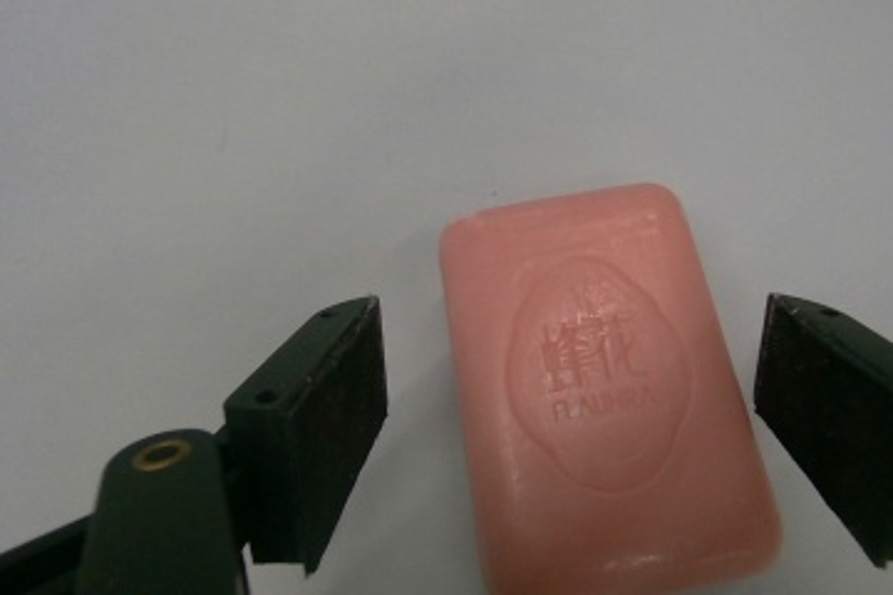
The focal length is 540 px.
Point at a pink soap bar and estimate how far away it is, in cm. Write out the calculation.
Location: (623, 492)
Edge pixels: (464, 417), (733, 374)
Apparent span = √((733 − 464)² + (417 − 374)²) = 272 px
Physical span ≈ 5.0 cm
Distance = focal length × physical span / apparent span = 540 × 5.0 / 272 = 9.9 cm
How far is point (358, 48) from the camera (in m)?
0.163
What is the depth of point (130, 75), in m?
0.163
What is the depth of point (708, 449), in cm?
9.3
